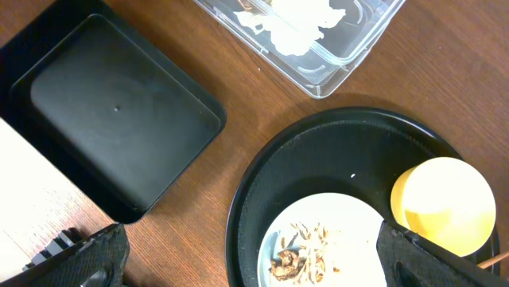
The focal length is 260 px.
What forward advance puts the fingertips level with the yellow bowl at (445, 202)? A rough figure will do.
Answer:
Close to 21 centimetres.
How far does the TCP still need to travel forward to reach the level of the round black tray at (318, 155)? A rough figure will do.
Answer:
Approximately 25 centimetres.
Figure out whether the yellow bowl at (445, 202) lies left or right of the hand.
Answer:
That's right.
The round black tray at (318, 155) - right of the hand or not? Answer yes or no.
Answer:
Yes.
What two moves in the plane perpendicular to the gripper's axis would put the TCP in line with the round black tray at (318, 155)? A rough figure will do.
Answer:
Shift 9 centimetres right and 10 centimetres down.
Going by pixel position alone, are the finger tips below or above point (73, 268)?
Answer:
The finger tips appear above point (73, 268) in the image.
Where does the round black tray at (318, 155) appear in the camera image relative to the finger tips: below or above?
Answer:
In the camera image, the round black tray at (318, 155) is above the finger tips.
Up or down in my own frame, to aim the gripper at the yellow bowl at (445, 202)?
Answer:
The gripper should go down.
